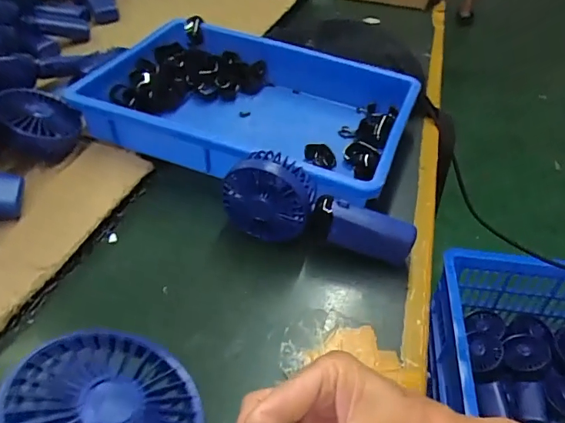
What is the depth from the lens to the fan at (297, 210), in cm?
41.6
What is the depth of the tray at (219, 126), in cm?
54.6
